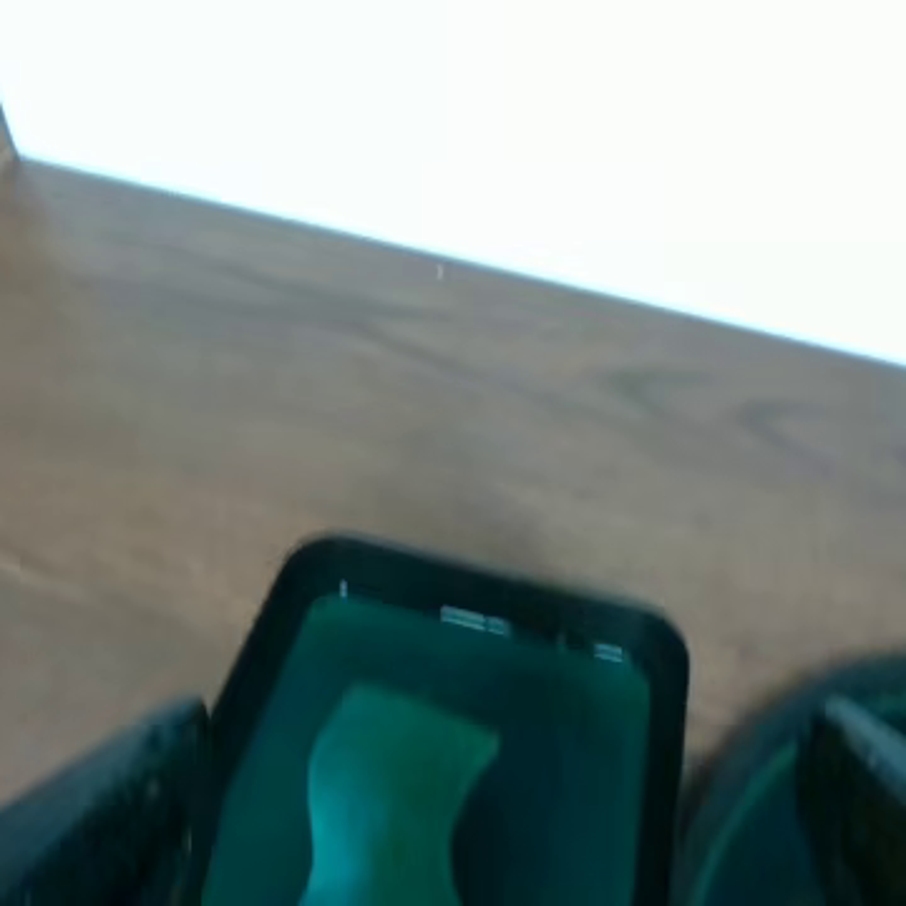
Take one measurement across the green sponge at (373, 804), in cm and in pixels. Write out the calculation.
Actual size: about 5.9 cm
Edges: (308, 788), (454, 824)
Size in the image = sqrt((454 - 308)^2 + (824 - 788)^2) = 150 px
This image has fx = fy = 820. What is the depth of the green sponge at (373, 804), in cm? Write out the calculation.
Depth = focal length * actual size / size in the image = 820 * 5.9 / 150 = 32.3 cm
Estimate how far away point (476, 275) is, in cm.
60.6
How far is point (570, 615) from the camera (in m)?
0.39
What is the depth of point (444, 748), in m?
0.33
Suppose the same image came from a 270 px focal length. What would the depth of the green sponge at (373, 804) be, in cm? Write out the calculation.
Depth = focal length * actual size / size in the image = 270 * 5.9 / 150 = 10.6 cm
